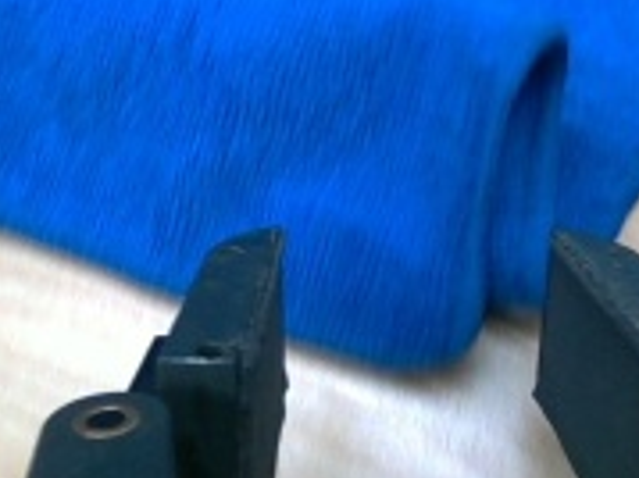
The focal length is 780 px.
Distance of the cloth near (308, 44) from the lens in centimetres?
11.2

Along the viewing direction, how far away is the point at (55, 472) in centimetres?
6.2

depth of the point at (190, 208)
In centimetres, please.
12.9

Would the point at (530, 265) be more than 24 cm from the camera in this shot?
no

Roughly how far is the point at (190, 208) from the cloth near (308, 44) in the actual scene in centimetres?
3.4

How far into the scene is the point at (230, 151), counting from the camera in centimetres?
12.3

